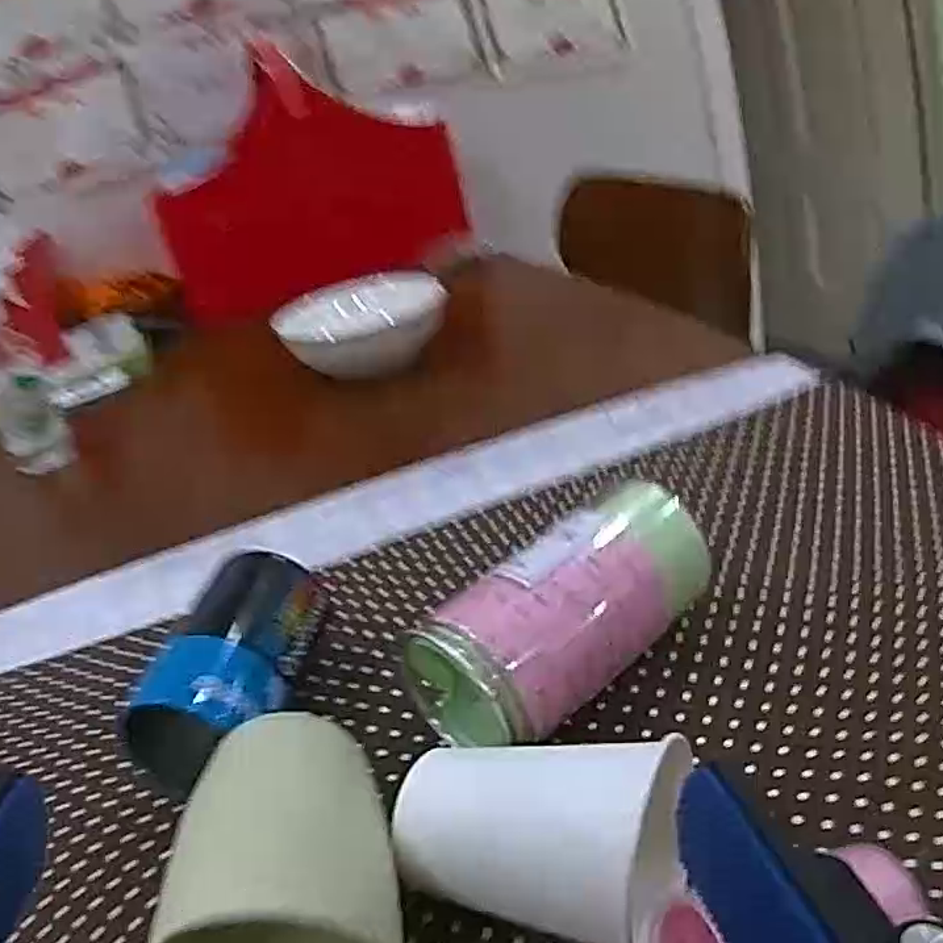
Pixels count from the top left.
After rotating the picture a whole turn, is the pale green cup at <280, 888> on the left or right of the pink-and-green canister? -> Left.
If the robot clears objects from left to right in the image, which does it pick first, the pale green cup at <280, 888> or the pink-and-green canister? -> The pale green cup.
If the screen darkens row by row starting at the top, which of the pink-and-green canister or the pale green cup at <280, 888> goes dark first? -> The pink-and-green canister.
